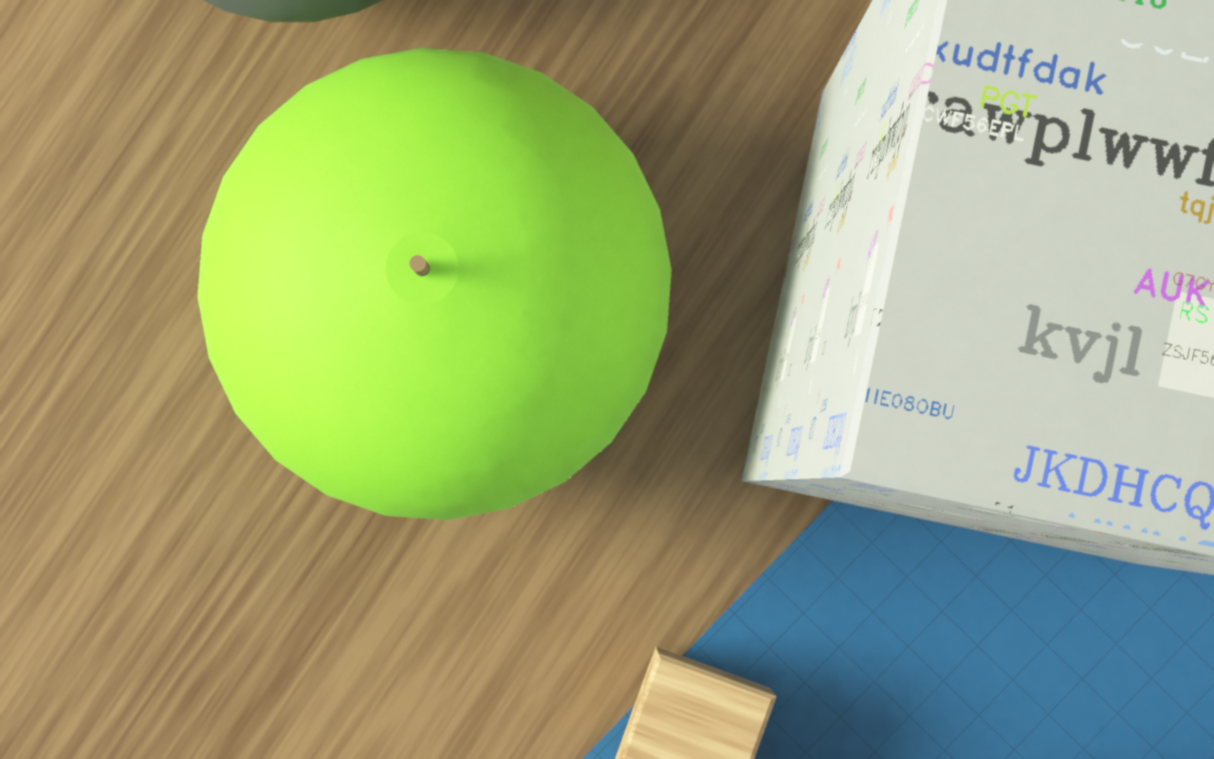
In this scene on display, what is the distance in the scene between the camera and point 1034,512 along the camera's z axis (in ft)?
0.935

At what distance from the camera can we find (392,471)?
44.1 centimetres

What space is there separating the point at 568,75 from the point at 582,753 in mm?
121

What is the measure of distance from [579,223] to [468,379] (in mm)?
30

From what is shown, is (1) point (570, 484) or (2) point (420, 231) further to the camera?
(1) point (570, 484)

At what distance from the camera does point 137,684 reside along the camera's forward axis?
1.633 feet

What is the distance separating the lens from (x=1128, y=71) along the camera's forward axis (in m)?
0.286

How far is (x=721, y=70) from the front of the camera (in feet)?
1.647

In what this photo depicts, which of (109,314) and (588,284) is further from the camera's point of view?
(109,314)

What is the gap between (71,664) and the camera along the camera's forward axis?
1.634ft

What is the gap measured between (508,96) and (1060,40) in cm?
16.8

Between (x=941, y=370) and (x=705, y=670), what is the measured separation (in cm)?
19.7

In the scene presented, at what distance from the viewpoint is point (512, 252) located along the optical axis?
0.430 meters

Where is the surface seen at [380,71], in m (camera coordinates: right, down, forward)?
(-0.036, -0.049, 0.447)

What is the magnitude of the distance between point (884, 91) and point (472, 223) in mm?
106

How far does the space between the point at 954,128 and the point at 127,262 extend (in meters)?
0.247

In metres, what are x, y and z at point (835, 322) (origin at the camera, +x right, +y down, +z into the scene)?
(0.028, -0.007, 0.341)

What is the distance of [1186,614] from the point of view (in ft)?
1.627

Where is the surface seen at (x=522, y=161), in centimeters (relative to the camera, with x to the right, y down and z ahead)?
(-1.3, -3.4, 43.5)

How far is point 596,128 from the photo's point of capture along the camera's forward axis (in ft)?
1.479

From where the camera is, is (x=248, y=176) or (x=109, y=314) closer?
(x=248, y=176)
